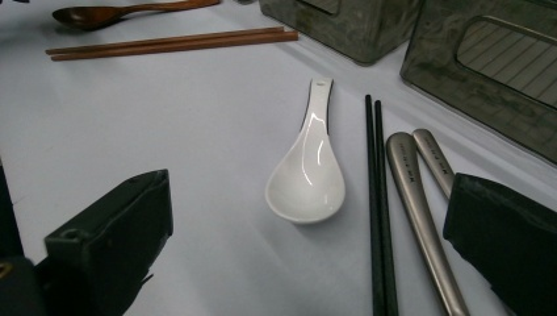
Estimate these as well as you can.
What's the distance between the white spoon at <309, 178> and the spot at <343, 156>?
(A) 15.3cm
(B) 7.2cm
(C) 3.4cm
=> (C) 3.4cm
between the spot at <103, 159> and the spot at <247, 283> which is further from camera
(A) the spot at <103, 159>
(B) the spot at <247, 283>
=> (A) the spot at <103, 159>
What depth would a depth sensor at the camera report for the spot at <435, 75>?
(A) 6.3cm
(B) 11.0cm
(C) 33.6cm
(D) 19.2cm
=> (D) 19.2cm
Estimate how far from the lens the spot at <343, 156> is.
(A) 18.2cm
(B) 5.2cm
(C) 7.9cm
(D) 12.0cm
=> (A) 18.2cm
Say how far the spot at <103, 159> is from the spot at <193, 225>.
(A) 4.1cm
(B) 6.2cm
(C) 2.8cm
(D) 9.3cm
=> (D) 9.3cm
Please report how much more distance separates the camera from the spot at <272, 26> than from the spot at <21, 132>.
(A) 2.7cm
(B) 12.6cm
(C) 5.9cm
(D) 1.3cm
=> (C) 5.9cm
